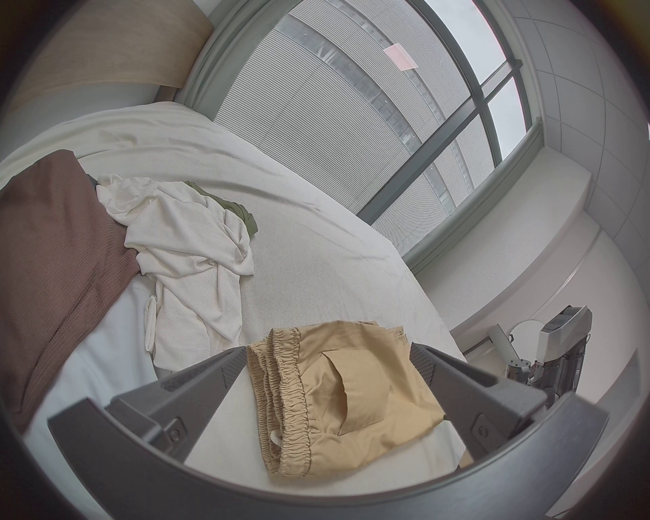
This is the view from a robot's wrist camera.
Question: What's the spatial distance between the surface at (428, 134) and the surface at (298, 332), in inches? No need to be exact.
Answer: About 68 in.

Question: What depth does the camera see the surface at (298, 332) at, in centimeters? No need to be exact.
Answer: About 19 cm.

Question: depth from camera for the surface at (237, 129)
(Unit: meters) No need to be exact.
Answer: About 0.84 m.

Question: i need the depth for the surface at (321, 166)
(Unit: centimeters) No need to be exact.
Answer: About 115 cm.

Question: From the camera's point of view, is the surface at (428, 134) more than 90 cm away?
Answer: Yes.

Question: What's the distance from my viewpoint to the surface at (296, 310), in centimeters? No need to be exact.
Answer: About 29 cm.

